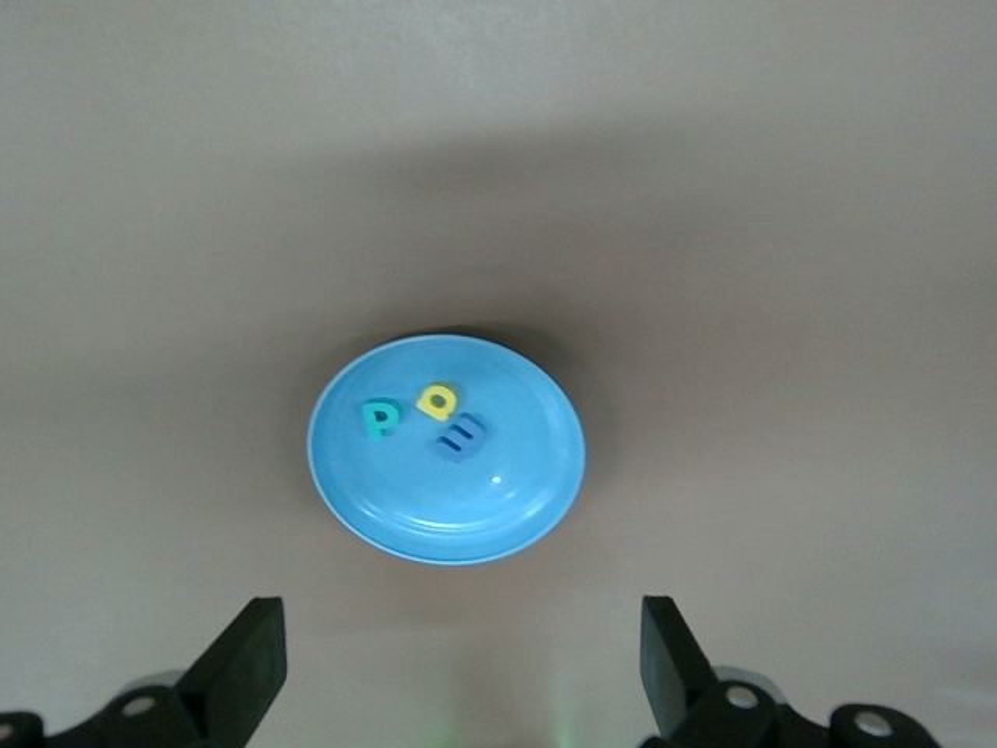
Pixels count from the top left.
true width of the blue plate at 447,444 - 196 mm
